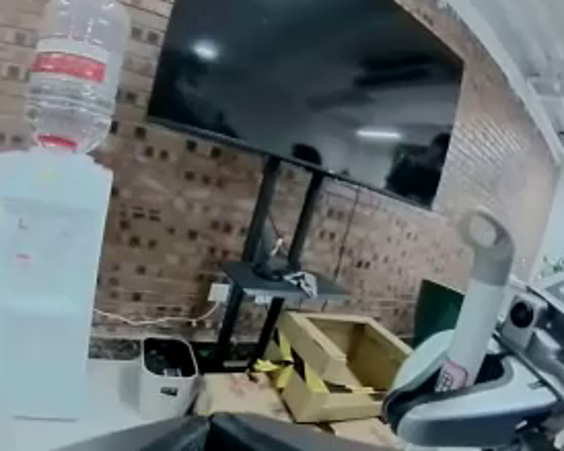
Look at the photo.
Seen from the camera, the point at 324,132 lies at a depth of one hundred eight centimetres.
Comparing the point at 235,396 and the point at 89,295, the smaller distance from the camera belongs to the point at 89,295.
From where the picture was taken, the point at 126,351 is about one hundred thirty centimetres away.
The 3D distance between the point at 126,351 and the point at 33,431 comes to sixty centimetres.
Measured in 3D, the distance from the point at 324,132 to the point at 235,396 is ninety-two centimetres.
Of the pair the point at 363,320 and the point at 33,431, the one farther out is the point at 363,320.
